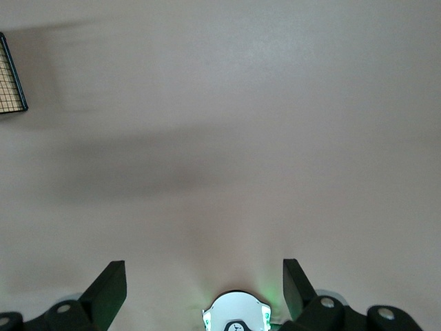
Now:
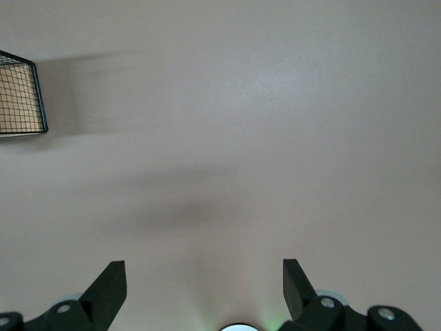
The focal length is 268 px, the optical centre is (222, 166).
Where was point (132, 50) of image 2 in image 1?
[112, 17]
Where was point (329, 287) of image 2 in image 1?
[321, 255]
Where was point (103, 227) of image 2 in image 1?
[96, 206]
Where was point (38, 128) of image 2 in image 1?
[16, 107]
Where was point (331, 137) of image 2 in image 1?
[327, 109]
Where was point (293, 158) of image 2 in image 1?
[287, 132]
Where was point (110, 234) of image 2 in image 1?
[105, 212]
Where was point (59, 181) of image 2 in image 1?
[47, 162]
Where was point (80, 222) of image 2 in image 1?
[73, 201]
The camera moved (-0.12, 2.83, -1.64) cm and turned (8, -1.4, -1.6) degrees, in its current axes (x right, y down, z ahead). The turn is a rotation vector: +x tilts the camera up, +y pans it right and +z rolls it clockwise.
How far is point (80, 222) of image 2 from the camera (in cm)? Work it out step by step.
In image 1: (73, 201)
Lens distortion: small
Corrected for the turn = (73, 201) rotated by (-8, 1.4, 1.6) degrees = (76, 235)
Parallax in y = 235 − 222 = 13 px
Pixels from centre = 235 − 166 = 69 px
Depth = (focal length × move down − pixels from centre × move ahead) ÷ parallax = (268 × 2.83 − 69 × (-1.64)) ÷ 13 = (758.44 − (-113.16)) ÷ 13 = 871.6 ÷ 13 = 67.0 cm
